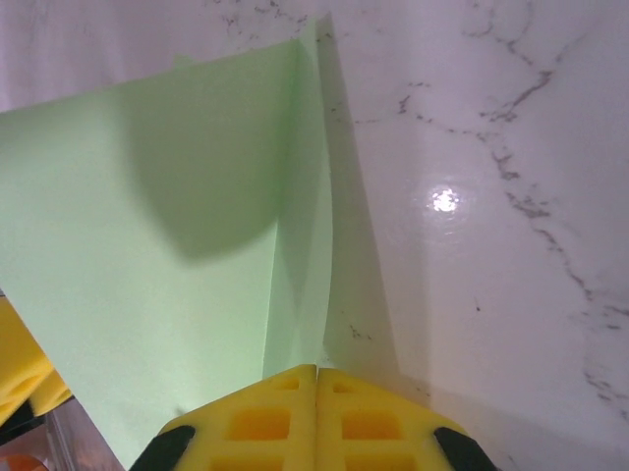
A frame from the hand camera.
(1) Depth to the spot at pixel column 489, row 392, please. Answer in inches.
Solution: I'd say 3 inches.
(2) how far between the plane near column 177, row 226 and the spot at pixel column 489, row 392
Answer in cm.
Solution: Approximately 8 centimetres.
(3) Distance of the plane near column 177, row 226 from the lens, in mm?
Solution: It's 98 millimetres away.
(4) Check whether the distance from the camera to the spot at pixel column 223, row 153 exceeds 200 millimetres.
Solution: No.
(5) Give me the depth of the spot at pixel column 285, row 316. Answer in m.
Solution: Close to 0.11 metres.
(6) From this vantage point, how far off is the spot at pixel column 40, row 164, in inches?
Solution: Looks like 3 inches.
